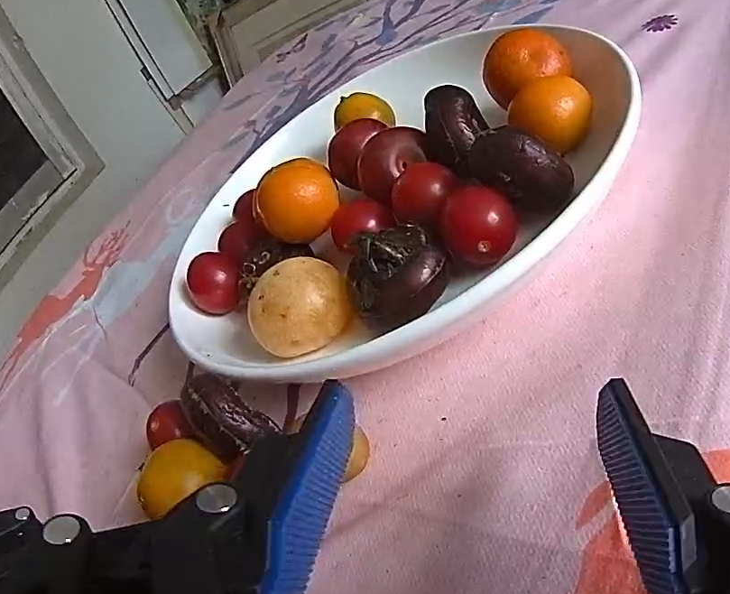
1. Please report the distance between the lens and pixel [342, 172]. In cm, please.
Approx. 28.5 cm
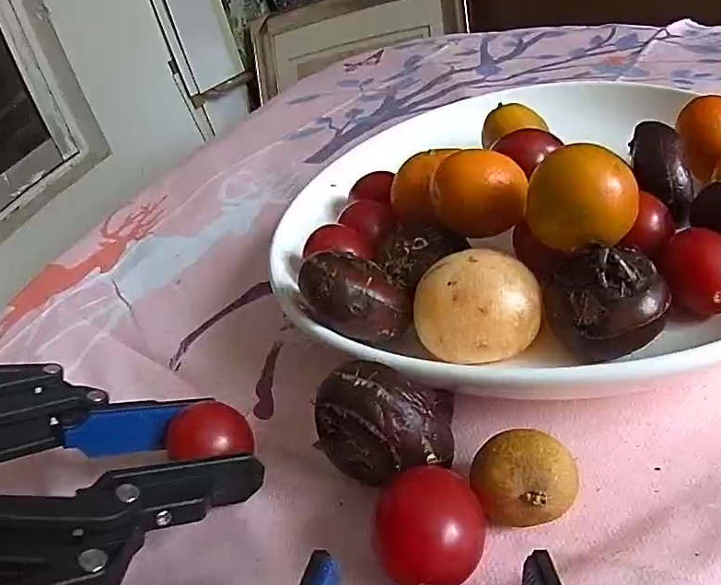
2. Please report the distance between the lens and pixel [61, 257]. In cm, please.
Approx. 46.7 cm
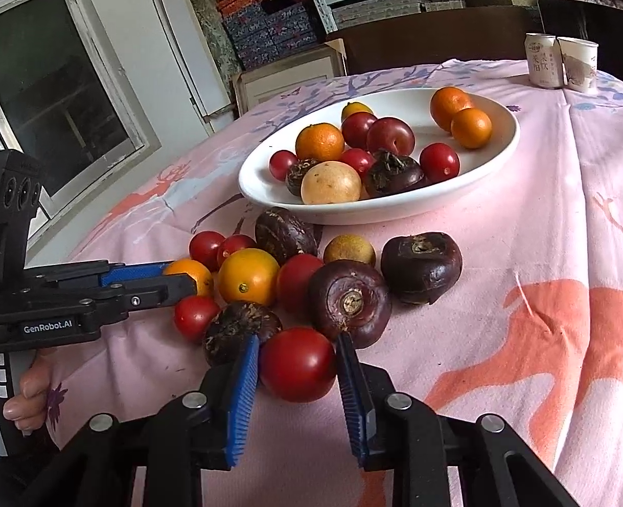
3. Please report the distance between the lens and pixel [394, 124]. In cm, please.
Approx. 23.8 cm
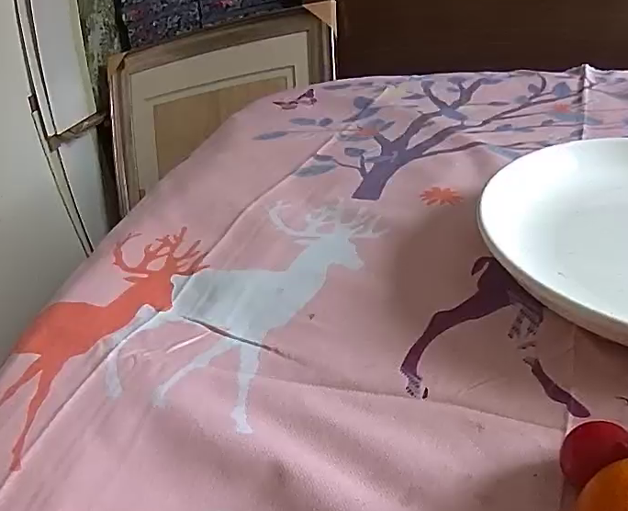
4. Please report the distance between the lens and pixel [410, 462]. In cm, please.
Approx. 22.1 cm
